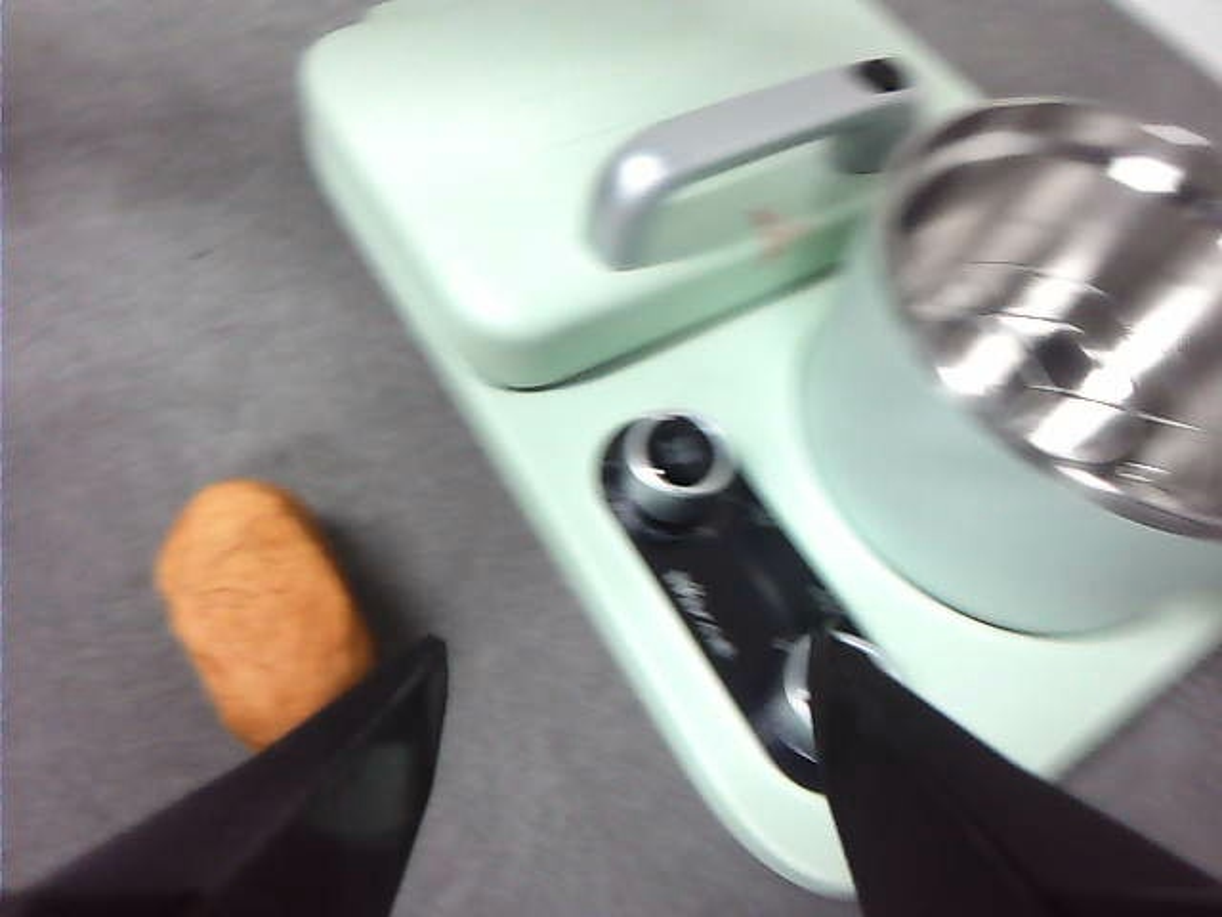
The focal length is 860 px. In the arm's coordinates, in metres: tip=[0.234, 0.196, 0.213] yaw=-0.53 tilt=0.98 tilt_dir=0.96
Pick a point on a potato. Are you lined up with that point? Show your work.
Potato: at (258, 602)
Going straight down, the gripper lands at: (552, 880)
Offset right in the picture ≈ -0.096 m
Offset up in the picture ≈ 0.067 m
Picture right, in the arm's axes = (cos(yaw), sin(yaw)) = (cos(-0.53), sin(-0.53)) = (0.863, -0.506)
Picture up, in the arm's axes = (-sin(yaw), cos(yaw)) = (0.506, 0.863)
Move = offset right * picture right + offset up * picture up = -0.096 * (0.863, -0.506) + 0.067 * (0.506, 0.863) = (-0.049, 0.106) m
New position = tip + move = (0.234, 0.196) + (-0.049, 0.106) = (0.185, 0.302) m
Length of the move = sqrt((-0.049)^2 + 0.106^2) = 0.117 m
Lined up (within 0.02 m)? 0.117 >= 0.02, so no
